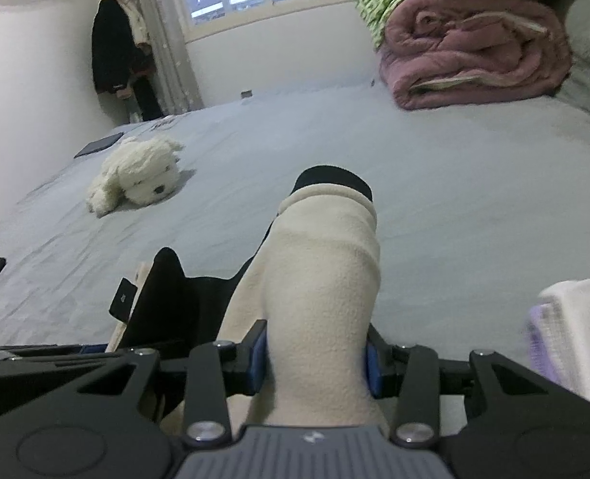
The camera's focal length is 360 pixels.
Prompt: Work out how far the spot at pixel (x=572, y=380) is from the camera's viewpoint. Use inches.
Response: Around 6.0 inches.

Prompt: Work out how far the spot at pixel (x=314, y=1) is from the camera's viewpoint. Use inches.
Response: Around 83.1 inches.

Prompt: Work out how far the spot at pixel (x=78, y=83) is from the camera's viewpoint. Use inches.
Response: Around 80.8 inches.

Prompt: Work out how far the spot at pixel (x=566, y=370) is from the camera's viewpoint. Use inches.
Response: Around 6.4 inches.

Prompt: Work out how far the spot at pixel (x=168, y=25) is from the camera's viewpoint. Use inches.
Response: Around 86.9 inches.

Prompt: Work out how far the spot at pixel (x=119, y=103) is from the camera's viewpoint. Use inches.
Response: Around 98.0 inches.

